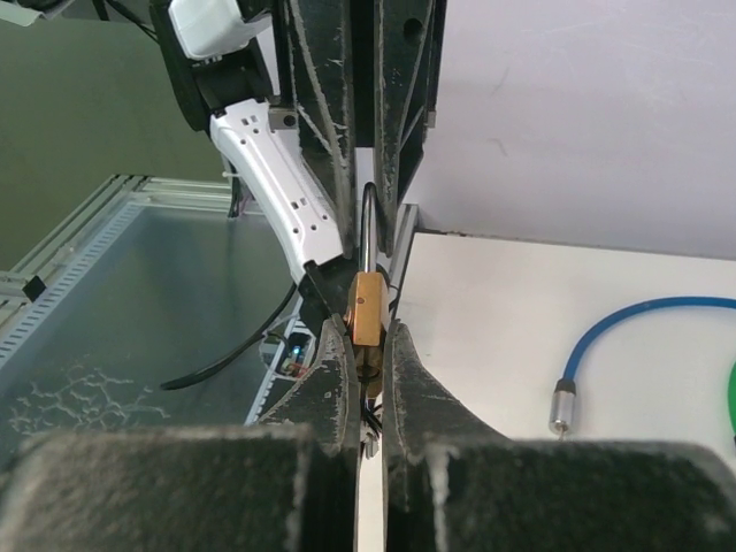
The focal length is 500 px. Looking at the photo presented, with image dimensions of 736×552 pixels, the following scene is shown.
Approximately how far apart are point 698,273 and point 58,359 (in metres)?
0.843

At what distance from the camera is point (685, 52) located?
57.4cm

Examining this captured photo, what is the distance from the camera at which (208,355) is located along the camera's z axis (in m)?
0.612

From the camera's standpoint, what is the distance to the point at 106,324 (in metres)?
0.660

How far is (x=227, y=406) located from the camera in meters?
0.555

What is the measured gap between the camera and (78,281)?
28.66 inches

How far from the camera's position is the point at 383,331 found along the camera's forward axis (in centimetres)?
13.5

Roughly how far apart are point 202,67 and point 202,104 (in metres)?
0.037

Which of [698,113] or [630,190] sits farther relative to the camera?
[630,190]

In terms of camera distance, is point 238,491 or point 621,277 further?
point 621,277

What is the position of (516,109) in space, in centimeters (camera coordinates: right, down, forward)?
(20.3, -22.6, 66.8)

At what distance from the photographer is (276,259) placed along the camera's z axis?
73.6 cm

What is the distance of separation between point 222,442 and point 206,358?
609 mm

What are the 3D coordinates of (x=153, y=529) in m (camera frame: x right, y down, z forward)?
(-0.013, 0.016, 0.031)

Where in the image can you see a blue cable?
(682, 304)

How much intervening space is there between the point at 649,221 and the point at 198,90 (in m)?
0.644

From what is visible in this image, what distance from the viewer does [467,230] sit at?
32.39 inches
